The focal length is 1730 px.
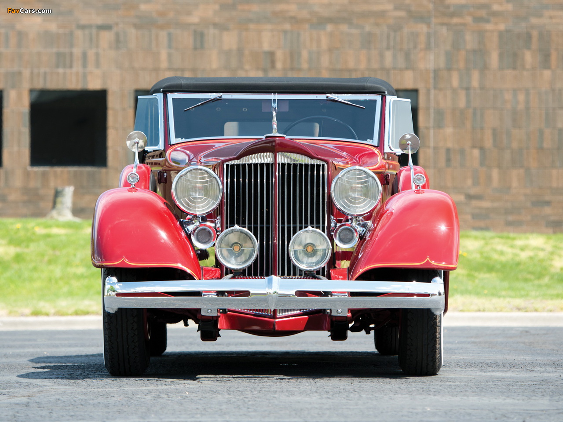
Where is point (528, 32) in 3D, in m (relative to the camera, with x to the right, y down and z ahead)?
(5.72, -4.13, 40.06)

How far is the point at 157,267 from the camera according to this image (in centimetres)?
1073

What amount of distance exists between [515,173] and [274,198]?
29368mm

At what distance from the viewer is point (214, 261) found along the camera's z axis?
38.9ft

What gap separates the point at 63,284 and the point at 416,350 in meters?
16.7

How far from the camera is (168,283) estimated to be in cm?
1045

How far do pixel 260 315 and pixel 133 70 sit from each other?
29465 millimetres

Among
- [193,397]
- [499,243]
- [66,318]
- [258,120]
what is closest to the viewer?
[193,397]

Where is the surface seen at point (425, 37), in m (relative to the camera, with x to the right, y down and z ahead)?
(3.31, -4.01, 39.91)

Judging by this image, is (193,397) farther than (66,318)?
No

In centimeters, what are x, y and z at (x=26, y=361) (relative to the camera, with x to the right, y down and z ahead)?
(-206, 122, 1395)

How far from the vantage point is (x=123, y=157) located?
134 ft

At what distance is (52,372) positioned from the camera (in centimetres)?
1240

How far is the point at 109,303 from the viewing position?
1051cm

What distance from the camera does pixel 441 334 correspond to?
11.4 m

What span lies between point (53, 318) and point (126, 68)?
18945 millimetres

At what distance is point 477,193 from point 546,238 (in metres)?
4.81

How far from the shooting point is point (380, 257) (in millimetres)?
10836

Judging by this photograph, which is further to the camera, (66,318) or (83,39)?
(83,39)

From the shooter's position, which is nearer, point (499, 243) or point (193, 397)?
point (193, 397)

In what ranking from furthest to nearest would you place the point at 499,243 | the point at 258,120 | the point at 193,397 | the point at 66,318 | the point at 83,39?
the point at 83,39 → the point at 499,243 → the point at 66,318 → the point at 258,120 → the point at 193,397

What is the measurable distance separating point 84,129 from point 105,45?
2191 millimetres

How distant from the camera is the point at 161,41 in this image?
40.1 metres
